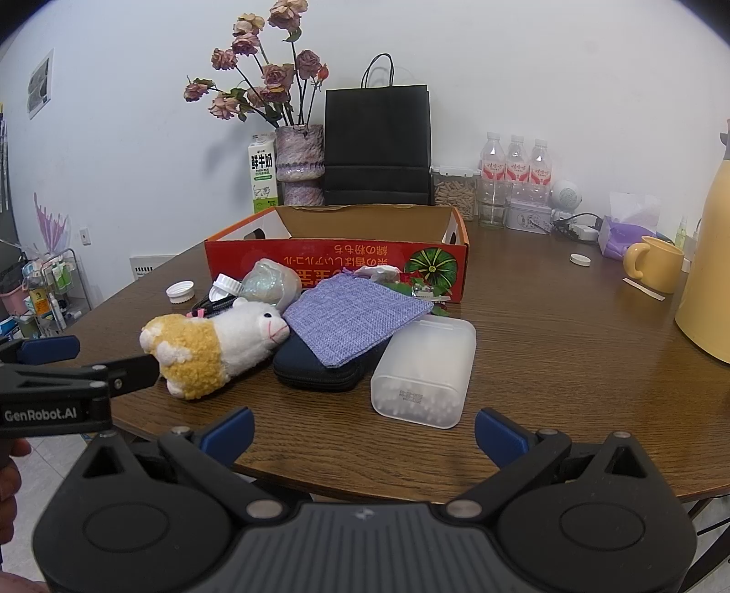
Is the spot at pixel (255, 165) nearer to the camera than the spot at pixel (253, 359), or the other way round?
The spot at pixel (253, 359).
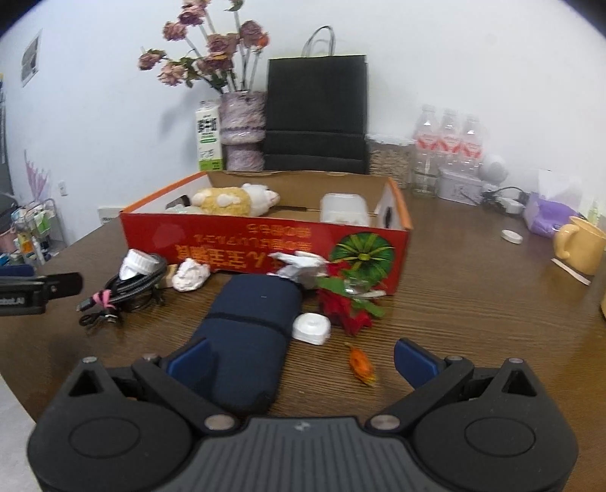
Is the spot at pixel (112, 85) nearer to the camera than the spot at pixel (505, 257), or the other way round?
The spot at pixel (505, 257).
